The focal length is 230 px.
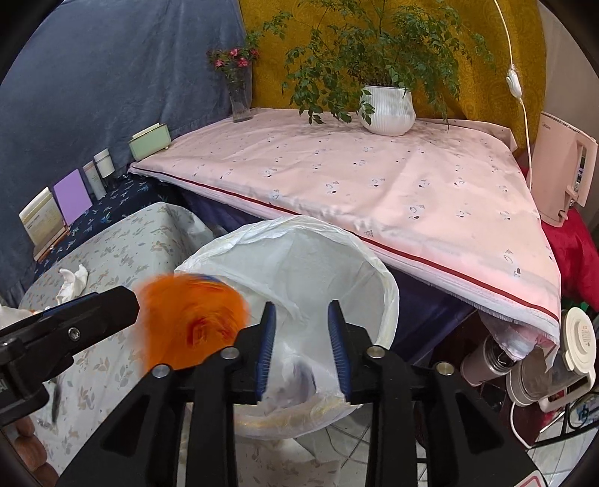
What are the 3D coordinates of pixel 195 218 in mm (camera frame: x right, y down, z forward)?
(-274, -87, 555)

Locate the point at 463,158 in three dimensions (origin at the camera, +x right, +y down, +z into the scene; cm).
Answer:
(36.4, -21.1, 39.6)

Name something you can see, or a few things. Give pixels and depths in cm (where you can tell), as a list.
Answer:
- crumpled white tissue [72, 283]
- blurred orange wrapper [190, 318]
- white plastic bag [299, 244]: 31.5 cm
- potted plant [389, 109]: 46.1 cm
- pink-covered table [374, 176]: 34.4 cm
- flower vase [239, 94]: 90.8 cm

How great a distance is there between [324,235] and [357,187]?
9.5 cm

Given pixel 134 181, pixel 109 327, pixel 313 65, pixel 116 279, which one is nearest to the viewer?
pixel 109 327

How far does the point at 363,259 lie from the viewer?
0.249 metres

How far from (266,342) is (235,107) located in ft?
3.816

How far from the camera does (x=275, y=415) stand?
137 mm

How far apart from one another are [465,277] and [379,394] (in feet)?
0.627

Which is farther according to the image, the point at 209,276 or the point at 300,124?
the point at 300,124

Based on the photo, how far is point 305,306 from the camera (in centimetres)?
38.2

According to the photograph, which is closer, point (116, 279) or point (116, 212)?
point (116, 279)

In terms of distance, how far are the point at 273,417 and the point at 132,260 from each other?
33.8 cm

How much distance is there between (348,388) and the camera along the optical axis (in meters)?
0.067

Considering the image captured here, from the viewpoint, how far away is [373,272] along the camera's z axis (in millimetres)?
235

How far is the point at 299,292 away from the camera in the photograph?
36.6cm

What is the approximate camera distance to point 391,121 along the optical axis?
481mm

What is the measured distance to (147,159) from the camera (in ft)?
2.378
